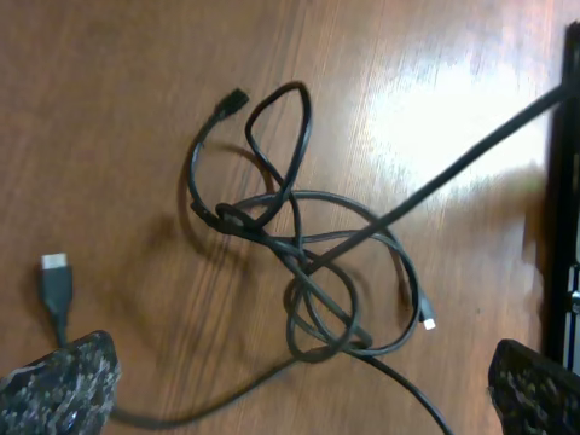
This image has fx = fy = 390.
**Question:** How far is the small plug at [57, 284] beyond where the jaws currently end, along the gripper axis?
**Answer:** It's 154 mm.

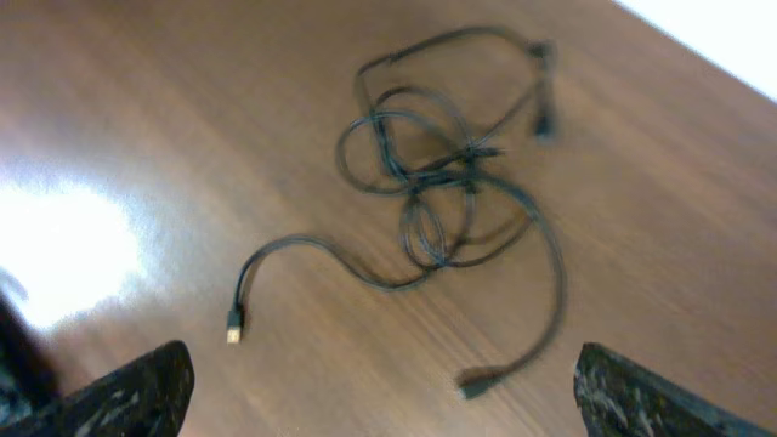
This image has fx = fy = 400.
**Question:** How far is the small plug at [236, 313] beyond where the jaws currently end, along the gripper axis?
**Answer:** It's 254 mm.

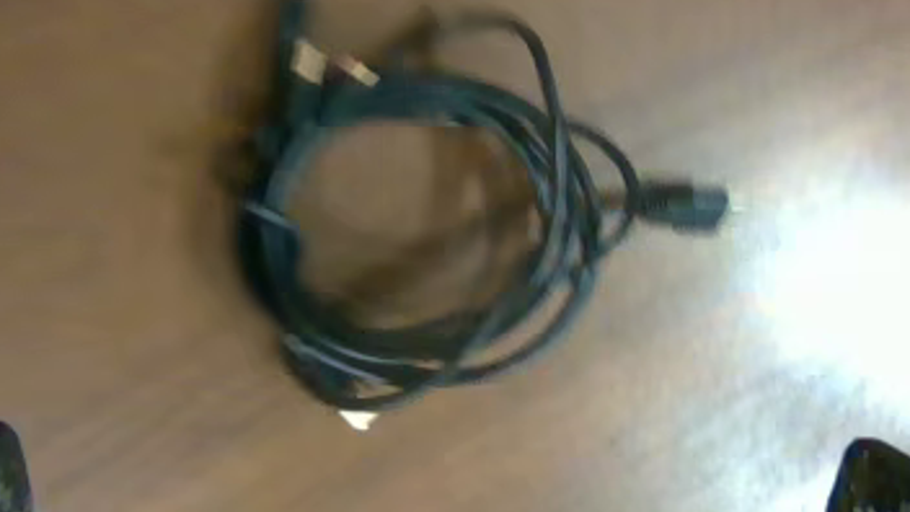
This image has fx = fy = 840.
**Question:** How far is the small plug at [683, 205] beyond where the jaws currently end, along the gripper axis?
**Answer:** It's 263 mm.

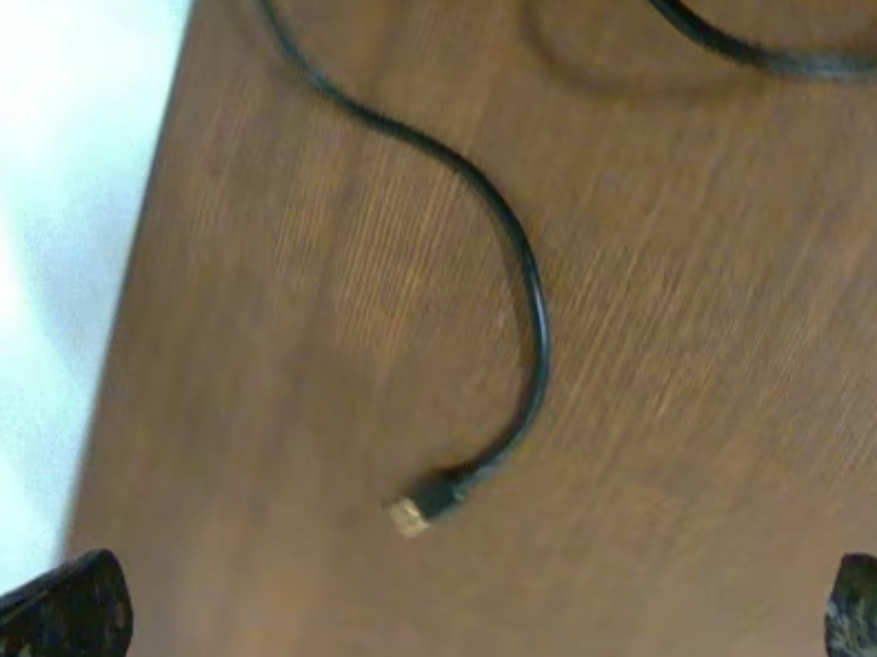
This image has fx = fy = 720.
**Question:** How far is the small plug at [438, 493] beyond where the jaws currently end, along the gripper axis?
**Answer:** It's 172 mm.

